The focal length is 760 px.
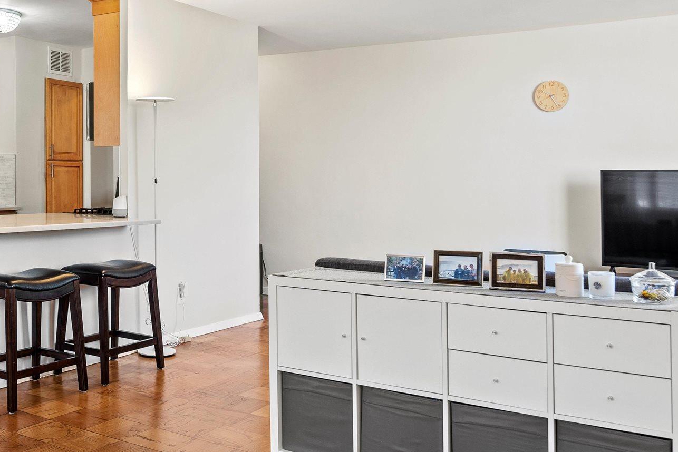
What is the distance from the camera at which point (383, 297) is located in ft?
9.58

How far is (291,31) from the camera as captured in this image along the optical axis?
679 centimetres

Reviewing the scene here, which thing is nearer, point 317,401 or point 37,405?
point 317,401

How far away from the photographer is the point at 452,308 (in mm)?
2806

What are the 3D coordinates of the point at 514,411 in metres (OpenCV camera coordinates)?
(0.57, 0.63, 2.72)

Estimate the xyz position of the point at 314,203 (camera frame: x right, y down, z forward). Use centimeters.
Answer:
(-30, -25, 815)

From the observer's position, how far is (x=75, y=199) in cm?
754

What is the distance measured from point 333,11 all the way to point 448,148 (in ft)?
6.71

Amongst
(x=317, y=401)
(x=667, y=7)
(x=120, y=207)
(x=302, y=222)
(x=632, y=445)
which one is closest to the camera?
(x=632, y=445)

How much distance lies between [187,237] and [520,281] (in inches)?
133

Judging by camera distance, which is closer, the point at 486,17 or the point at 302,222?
the point at 486,17

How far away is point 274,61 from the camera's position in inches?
326

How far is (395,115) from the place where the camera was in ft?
25.4

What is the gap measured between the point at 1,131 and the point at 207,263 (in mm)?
2569

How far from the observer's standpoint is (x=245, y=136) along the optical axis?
634 cm

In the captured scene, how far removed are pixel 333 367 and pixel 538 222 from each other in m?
4.57

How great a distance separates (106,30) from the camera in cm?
516

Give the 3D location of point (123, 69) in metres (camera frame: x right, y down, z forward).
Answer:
(-1.49, -1.08, 5.02)

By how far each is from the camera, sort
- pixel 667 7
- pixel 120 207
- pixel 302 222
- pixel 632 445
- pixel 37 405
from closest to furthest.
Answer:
pixel 632 445
pixel 37 405
pixel 120 207
pixel 667 7
pixel 302 222

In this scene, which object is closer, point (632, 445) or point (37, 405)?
point (632, 445)

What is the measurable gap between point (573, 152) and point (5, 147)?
5182 millimetres

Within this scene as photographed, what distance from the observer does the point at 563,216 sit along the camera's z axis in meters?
7.13

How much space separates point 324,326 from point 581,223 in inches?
180
